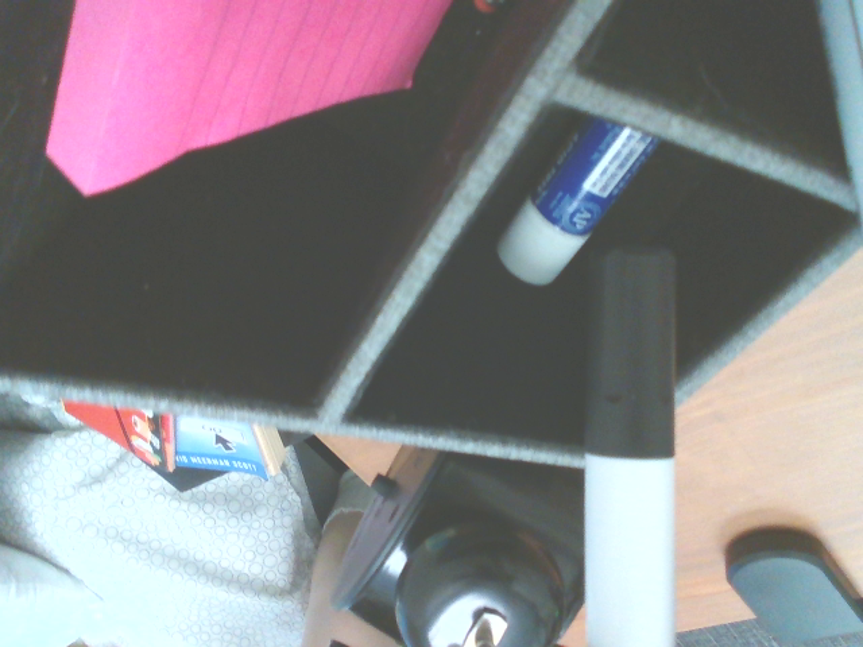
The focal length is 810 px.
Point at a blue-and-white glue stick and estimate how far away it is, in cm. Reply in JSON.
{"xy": [607, 154], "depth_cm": 21.0}
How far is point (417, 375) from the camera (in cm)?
19.2
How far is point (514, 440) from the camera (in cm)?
19.3
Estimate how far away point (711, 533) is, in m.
0.339
